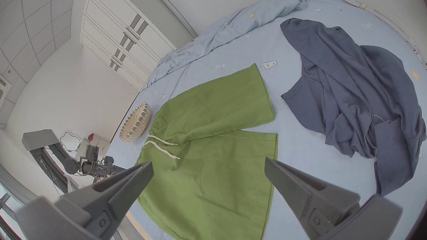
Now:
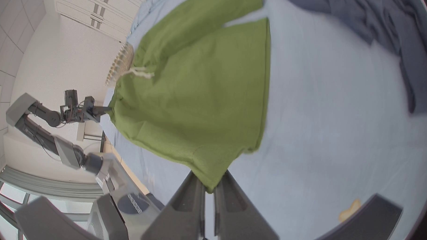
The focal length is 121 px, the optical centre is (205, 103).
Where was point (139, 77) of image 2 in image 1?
[161, 152]
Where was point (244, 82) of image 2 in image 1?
[256, 187]
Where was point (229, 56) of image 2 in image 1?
[245, 162]
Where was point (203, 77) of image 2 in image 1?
[225, 177]
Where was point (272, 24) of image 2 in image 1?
[280, 139]
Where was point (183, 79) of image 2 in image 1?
[208, 174]
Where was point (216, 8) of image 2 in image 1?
[238, 118]
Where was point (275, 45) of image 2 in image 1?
[280, 159]
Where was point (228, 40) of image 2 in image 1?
[245, 147]
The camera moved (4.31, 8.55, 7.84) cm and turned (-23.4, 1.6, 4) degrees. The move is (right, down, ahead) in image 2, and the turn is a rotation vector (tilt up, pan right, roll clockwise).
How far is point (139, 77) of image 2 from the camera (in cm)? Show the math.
Same point in image 1: (161, 152)
Lens distortion: too large to triangulate
Depth ~ 32.5 cm
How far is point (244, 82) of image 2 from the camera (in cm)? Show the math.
Same point in image 1: (256, 187)
Lens distortion: too large to triangulate
Depth ~ 14.8 cm
